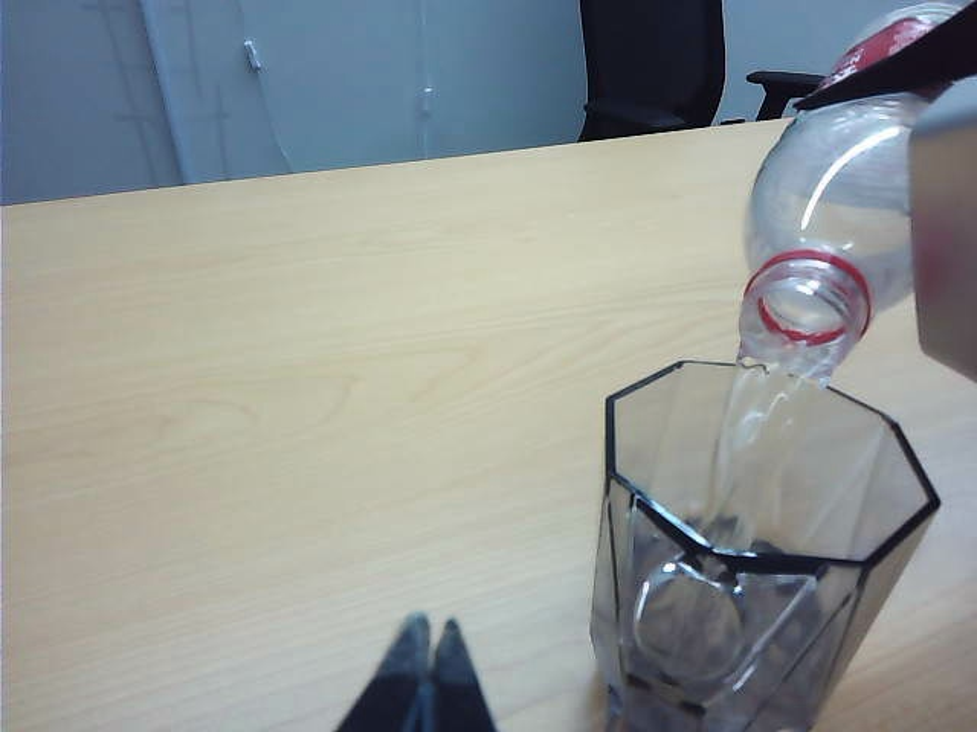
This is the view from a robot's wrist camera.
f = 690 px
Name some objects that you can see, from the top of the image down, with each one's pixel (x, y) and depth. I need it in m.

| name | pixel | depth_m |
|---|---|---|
| black office chair | [652, 66] | 1.577 |
| clear octagonal cup | [689, 633] | 0.146 |

